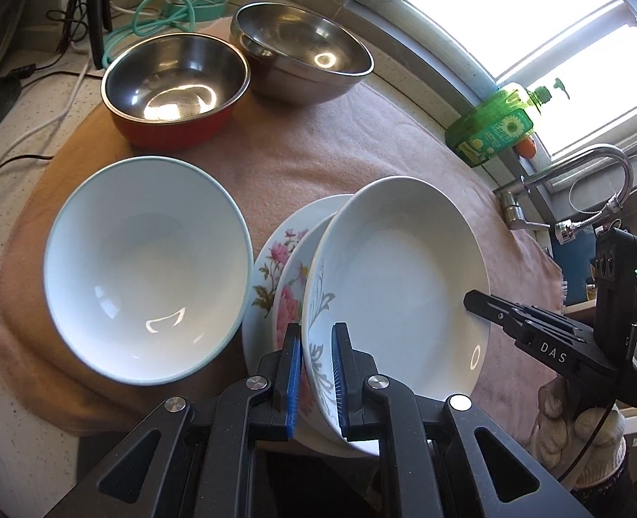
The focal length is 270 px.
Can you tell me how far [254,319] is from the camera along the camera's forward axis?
0.147 meters

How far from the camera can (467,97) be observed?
0.411 m

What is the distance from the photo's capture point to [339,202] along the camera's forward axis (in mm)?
196

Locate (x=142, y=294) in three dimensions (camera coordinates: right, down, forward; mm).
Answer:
(-97, 19, 124)

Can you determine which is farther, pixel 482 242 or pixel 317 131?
pixel 482 242

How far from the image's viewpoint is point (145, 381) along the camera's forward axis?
8.9 cm

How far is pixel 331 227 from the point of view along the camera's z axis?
124mm

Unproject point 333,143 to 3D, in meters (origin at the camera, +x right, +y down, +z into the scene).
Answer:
(0.015, -0.113, 0.246)

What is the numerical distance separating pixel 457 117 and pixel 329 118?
357 mm

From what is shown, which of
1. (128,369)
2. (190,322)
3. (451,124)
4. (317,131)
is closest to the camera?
(128,369)

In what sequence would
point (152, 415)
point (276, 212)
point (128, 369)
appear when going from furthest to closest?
point (276, 212), point (128, 369), point (152, 415)

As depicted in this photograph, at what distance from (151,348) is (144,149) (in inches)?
5.80

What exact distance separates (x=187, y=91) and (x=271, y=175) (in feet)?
0.353

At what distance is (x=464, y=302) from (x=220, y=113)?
234 millimetres

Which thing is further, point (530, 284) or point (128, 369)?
point (530, 284)

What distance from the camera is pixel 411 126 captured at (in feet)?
1.121

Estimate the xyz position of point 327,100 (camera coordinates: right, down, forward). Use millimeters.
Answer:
(9, -151, 223)

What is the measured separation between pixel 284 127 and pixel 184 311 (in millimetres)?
183

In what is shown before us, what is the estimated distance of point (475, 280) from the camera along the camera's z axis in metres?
0.199

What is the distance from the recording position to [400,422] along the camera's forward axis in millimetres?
58

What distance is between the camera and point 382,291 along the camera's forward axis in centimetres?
17.3

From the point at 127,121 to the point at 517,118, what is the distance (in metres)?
0.521

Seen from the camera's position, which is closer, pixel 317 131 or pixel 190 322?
pixel 190 322
